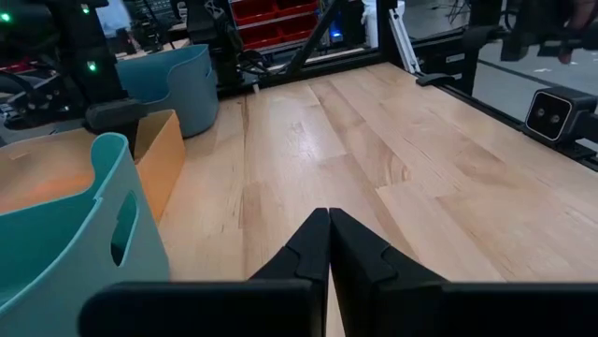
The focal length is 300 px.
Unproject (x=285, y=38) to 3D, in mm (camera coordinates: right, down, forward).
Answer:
(-193, -1582, 3605)

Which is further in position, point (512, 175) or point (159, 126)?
point (159, 126)

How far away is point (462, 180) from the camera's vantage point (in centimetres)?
30.4

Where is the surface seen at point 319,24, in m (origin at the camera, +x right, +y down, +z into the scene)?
(0.037, -0.308, 0.634)

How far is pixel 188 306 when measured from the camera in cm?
3.5

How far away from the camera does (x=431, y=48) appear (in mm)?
678

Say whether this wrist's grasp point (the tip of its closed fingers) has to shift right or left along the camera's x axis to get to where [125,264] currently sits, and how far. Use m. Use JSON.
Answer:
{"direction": "left", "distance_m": 0.111}

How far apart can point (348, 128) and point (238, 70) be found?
34.0 centimetres

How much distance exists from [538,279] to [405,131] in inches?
9.43

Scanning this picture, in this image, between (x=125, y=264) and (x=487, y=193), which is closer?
(x=125, y=264)

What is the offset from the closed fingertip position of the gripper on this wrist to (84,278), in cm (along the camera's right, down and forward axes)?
(-10.5, 2.8, 2.1)

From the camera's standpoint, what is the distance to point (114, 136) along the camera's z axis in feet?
0.73

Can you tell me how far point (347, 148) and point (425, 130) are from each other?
10.8 cm

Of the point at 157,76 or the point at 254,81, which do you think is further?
the point at 254,81

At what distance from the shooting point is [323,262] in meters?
0.07

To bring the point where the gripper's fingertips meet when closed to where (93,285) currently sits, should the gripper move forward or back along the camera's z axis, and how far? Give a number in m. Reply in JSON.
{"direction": "forward", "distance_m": 0.027}

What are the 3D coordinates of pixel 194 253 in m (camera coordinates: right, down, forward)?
(-0.099, 0.076, 0.280)

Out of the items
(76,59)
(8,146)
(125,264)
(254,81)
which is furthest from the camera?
(254,81)

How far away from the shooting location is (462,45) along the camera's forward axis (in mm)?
689

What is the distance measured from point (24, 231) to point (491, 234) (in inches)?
15.35

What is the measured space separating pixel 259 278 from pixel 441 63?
76.7 centimetres

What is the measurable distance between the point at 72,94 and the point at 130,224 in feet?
0.76

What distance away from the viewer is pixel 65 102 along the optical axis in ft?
1.14

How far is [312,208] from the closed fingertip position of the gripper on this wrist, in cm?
19.8

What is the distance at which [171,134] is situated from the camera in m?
0.40

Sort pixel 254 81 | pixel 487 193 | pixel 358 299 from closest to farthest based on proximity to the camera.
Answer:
pixel 358 299
pixel 487 193
pixel 254 81

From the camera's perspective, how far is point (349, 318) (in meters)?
0.08
